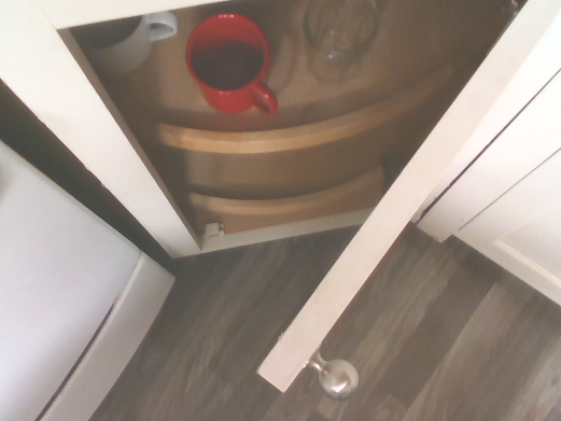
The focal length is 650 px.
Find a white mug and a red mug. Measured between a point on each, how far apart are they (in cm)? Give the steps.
White mug: pixel (116, 58), depth ≈ 75.3 cm
Red mug: pixel (226, 55), depth ≈ 74.5 cm
Difference in the image plane ≈ 12.6 cm
Depth difference = 75.3 - 74.5 = 0.8 cm
Distance = √(difference in the image plane² + depth difference²) = √(12.6² + 0.8²) = 12.6 cm
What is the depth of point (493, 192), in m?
0.877
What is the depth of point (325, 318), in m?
0.358
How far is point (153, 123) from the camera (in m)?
0.744
